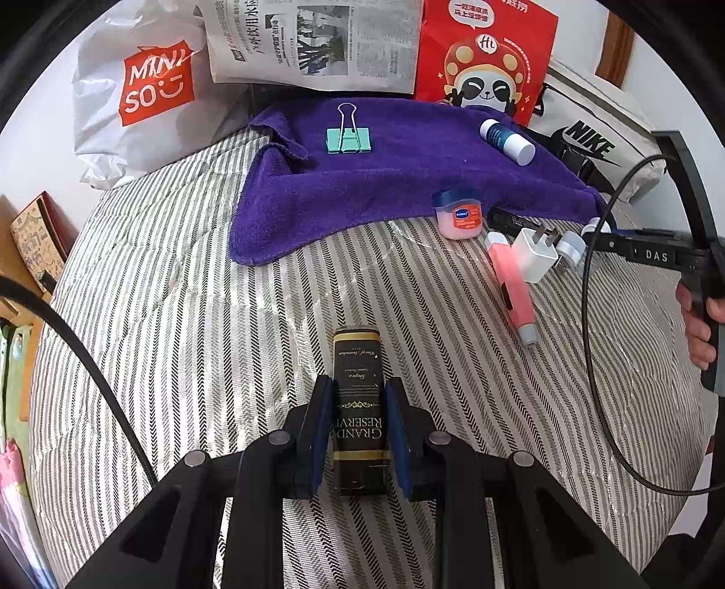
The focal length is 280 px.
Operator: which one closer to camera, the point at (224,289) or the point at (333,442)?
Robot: the point at (333,442)
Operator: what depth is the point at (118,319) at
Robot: 13.7 centimetres
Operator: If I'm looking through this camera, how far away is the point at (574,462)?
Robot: 10.3 centimetres
